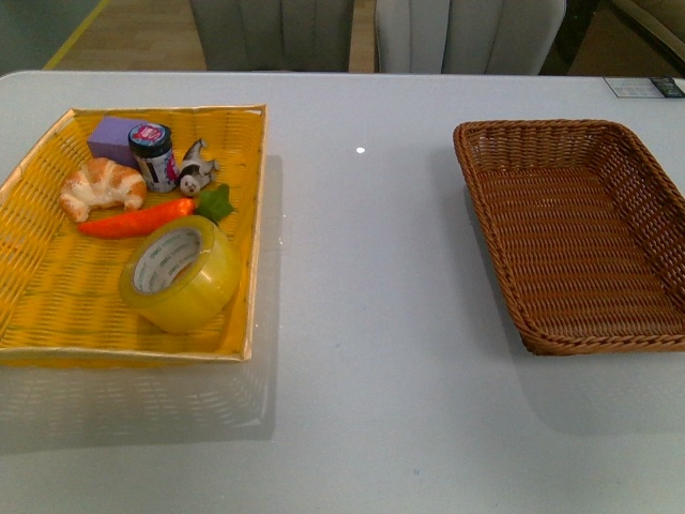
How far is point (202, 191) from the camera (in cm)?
53.3
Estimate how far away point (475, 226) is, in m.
0.47
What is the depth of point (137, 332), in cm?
43.5
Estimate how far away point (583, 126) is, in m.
0.59
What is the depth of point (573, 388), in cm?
42.7
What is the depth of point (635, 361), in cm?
38.0
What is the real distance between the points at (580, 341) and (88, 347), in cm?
47.9
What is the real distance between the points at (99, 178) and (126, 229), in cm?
8.2
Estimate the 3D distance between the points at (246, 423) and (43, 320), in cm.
25.7
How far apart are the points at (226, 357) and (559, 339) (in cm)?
29.9
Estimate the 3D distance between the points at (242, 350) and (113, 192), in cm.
31.0
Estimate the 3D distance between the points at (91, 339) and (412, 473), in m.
0.35
